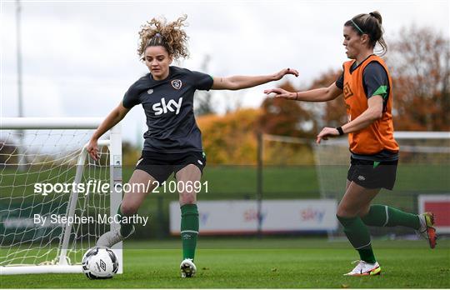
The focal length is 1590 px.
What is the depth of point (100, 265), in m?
14.625
